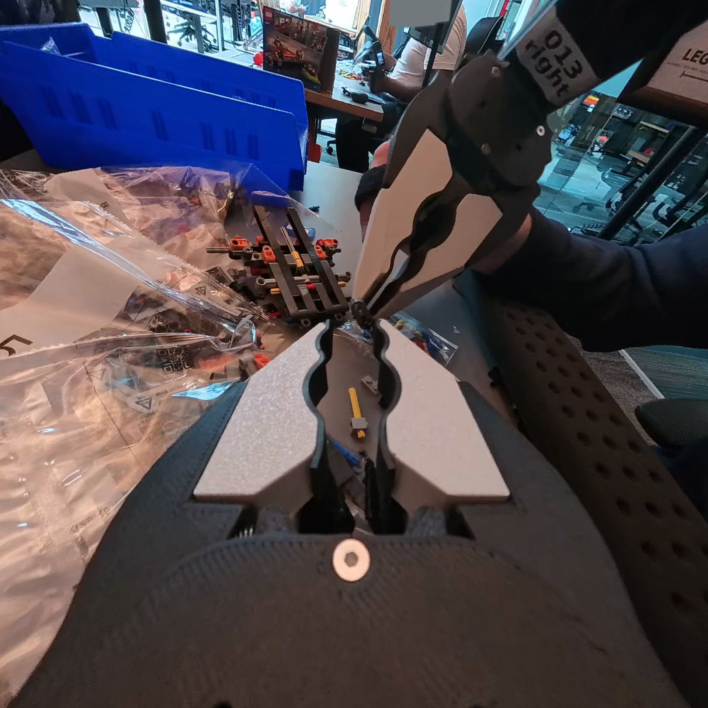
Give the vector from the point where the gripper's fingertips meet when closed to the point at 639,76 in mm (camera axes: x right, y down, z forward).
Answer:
(434, -407, 300)

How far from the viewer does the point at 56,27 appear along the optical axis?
1.101 feet

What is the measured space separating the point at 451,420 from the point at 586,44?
180mm

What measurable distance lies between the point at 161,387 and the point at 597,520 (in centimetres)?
26.0

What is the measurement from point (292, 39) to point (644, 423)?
5.422 feet

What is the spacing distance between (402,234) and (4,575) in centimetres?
20.5

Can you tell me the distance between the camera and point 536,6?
274.5cm

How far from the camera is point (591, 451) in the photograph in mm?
197

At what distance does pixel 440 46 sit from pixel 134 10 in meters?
3.16

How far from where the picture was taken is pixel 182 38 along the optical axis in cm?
390.4

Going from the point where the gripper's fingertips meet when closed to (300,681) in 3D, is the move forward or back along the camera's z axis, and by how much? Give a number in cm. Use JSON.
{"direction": "back", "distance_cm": 11.4}

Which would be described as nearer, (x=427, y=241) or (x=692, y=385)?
(x=427, y=241)

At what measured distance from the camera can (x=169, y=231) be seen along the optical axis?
10.77 inches

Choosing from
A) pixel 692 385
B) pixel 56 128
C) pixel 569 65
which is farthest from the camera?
pixel 692 385

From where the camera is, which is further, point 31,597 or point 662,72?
point 662,72

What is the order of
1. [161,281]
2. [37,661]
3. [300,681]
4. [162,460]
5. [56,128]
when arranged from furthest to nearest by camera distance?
[56,128], [161,281], [37,661], [162,460], [300,681]

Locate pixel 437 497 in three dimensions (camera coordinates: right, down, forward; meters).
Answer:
(0.018, 0.030, 0.063)

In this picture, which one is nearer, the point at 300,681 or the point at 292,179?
the point at 300,681

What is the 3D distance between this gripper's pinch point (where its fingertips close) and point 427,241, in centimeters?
7.6

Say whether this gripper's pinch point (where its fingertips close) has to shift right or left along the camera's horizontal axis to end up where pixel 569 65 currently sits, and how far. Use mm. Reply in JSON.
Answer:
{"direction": "right", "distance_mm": 104}

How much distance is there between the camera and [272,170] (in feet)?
1.14

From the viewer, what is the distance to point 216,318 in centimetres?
21.2

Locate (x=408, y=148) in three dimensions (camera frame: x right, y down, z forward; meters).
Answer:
(0.028, -0.105, 0.151)

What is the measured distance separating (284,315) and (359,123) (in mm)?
1704

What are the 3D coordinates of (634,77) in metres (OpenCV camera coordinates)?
(0.430, -0.423, 0.455)

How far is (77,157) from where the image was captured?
0.33 metres

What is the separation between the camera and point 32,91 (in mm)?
279
